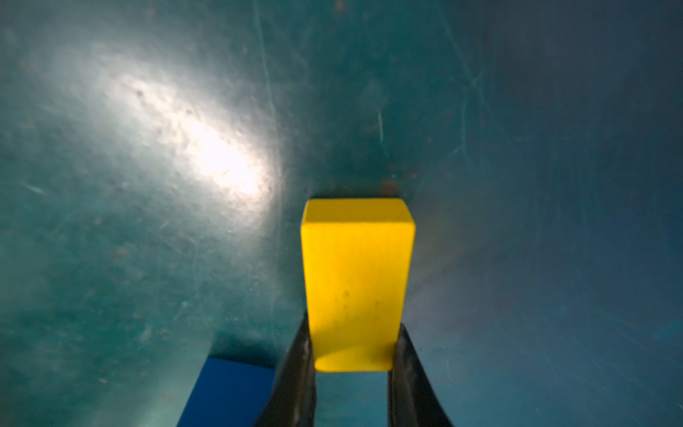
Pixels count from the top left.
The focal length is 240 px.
Along the camera's viewing axis, the yellow bar at column 354, row 273 is 6.9 cm out.
Depth comparison of the point at column 551, row 307 and the point at column 334, row 284: the farther is the point at column 551, row 307.
When the point at column 67, row 211 and the point at column 562, row 351 are compared by camera distance, the farther is the point at column 562, row 351.
From the lens, the point at column 455, row 132 is about 6.3 cm away.
The distance between the lens and the point at column 177, row 347 is 9.8 cm.
The point at column 220, row 319 sits 9.1 cm from the camera.
